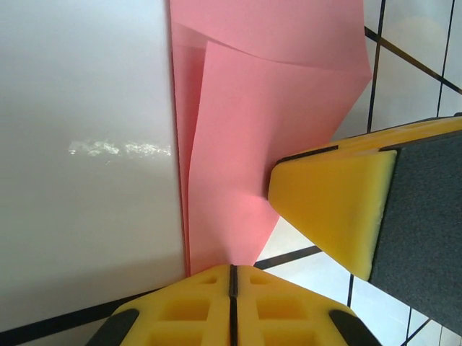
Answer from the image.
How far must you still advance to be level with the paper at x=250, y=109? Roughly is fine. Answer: roughly 24 millimeters
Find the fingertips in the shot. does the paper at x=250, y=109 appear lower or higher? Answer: higher
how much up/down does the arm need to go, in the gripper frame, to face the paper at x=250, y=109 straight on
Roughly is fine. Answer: 50 millimeters up
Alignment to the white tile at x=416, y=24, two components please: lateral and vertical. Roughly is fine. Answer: 106 millimeters to the right / 77 millimeters up
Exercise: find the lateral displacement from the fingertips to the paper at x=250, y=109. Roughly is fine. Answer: 5 millimeters to the right
